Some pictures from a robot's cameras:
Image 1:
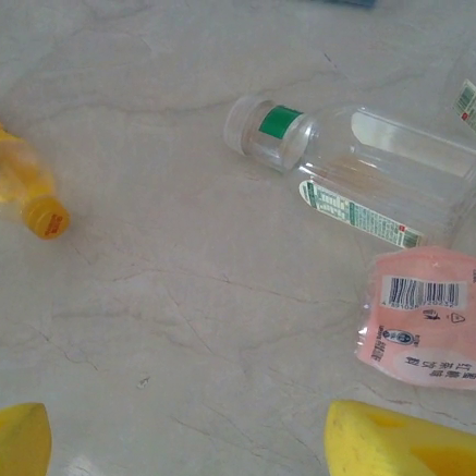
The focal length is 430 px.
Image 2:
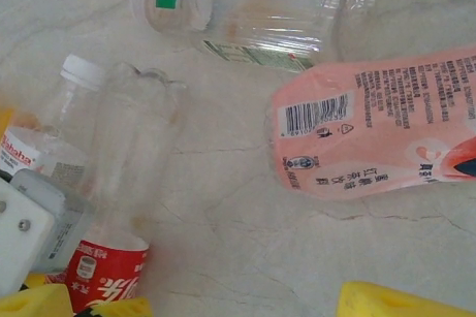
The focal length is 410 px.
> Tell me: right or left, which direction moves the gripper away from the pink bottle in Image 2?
Left.
